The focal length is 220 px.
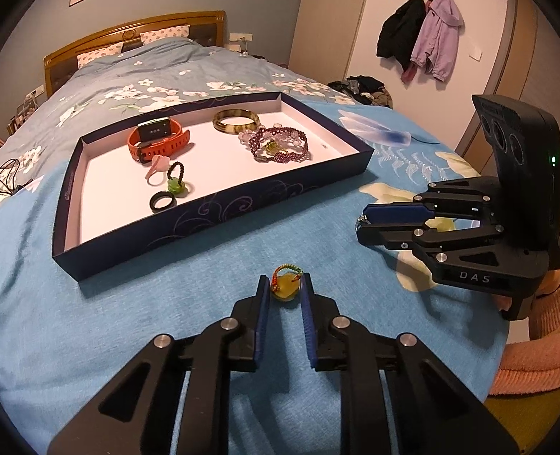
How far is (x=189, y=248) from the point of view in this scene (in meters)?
0.14

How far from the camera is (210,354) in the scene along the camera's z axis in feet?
0.20

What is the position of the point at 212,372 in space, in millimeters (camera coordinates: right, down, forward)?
(-20, 44, 54)

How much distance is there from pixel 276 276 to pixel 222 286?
3.4 centimetres

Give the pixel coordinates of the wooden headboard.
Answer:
(130,39)

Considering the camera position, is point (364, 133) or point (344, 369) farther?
point (364, 133)

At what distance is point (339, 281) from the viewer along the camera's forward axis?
143mm

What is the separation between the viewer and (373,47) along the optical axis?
48.70 inches

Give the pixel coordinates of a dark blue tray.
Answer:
(224,212)

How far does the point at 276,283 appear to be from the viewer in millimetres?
124

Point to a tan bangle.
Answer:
[236,120]

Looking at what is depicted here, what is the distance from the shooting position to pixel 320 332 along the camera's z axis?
0.250ft

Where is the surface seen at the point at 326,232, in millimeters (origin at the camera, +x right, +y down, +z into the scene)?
(36, 4, 169)

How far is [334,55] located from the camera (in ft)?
5.21

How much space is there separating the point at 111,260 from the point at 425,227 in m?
0.21

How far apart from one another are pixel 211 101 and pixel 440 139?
1596 millimetres

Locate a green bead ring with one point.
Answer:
[176,185]

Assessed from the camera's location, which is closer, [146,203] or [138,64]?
[146,203]

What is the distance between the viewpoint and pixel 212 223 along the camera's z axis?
153mm

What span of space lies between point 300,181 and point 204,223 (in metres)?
0.08

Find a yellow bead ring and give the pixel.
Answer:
(285, 289)

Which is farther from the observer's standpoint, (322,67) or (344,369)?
(322,67)

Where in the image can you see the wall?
(482, 28)
